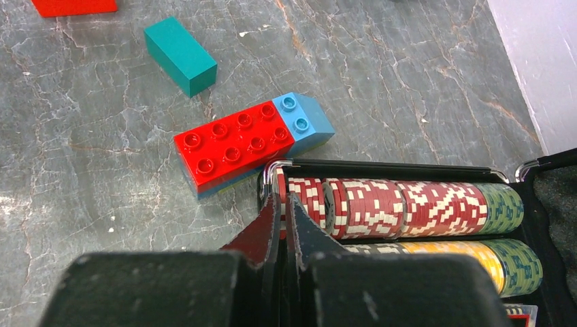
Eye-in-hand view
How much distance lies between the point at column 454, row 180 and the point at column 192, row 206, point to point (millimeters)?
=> 196mm
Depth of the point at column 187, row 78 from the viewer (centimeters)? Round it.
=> Around 20cm.
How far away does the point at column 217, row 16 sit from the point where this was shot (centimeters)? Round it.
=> It's roughly 25cm from the lens.
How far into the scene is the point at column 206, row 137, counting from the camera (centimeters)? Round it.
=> Its depth is about 17cm.
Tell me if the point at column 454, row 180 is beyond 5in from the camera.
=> yes
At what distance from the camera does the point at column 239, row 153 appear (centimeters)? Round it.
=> 16cm.
